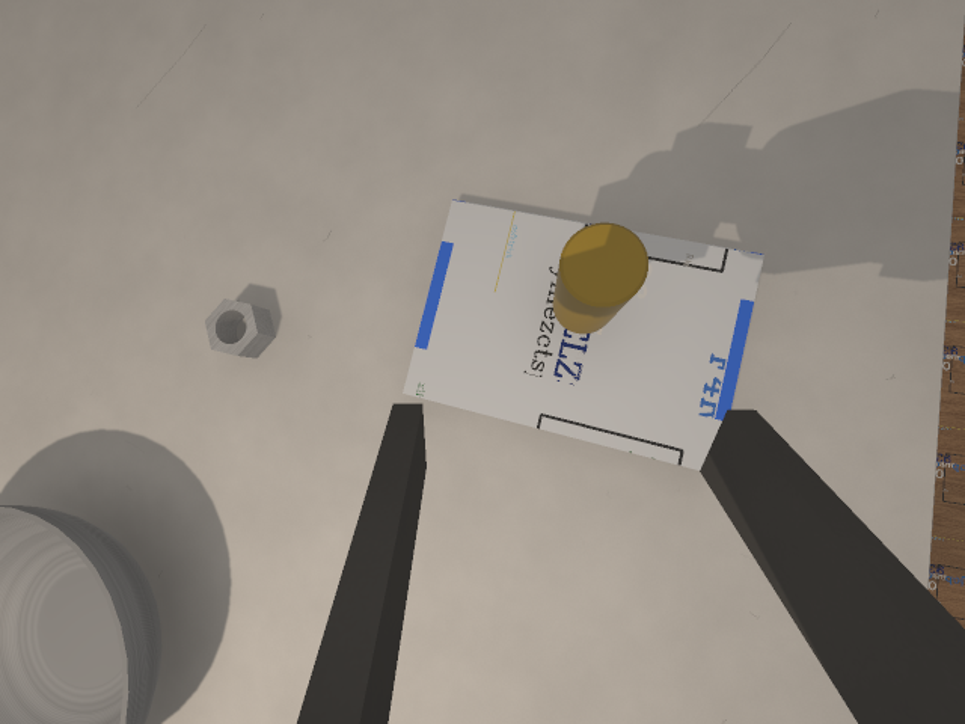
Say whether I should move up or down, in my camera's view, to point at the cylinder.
up
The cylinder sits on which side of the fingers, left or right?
right
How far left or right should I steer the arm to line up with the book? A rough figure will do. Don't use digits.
right: thirty-three millimetres
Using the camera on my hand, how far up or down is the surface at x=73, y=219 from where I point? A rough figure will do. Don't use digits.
up: thirteen millimetres
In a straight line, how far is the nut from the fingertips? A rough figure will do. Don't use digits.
two hundred thirty-seven millimetres
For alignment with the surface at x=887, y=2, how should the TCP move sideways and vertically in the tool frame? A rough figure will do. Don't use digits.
right: two hundred two millimetres; up: one hundred twenty-nine millimetres
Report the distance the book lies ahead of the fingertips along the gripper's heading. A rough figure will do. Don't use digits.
ninety-six millimetres
